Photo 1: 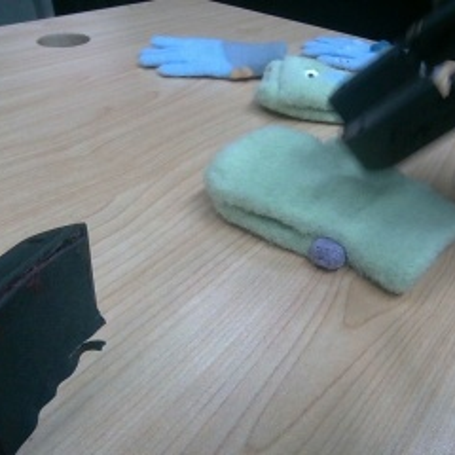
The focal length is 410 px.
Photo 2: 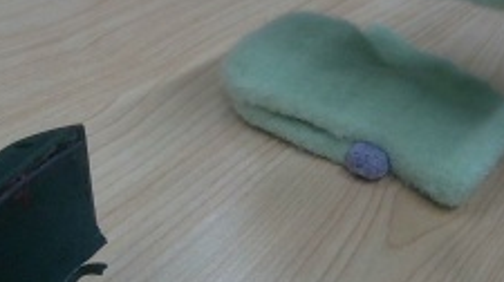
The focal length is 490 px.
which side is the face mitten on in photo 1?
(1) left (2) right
2
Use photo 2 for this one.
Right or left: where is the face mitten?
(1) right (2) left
1
